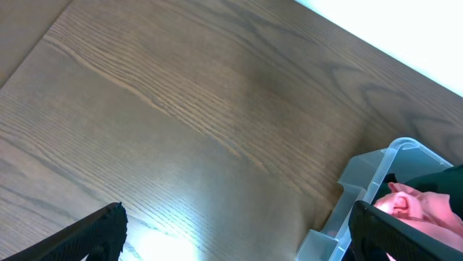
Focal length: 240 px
The side-to-side move that centers the gripper on the pink garment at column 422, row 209 is 22.8 cm right.
Looking down the gripper's axis, the fingertips are behind the pink garment by 13.7 cm.
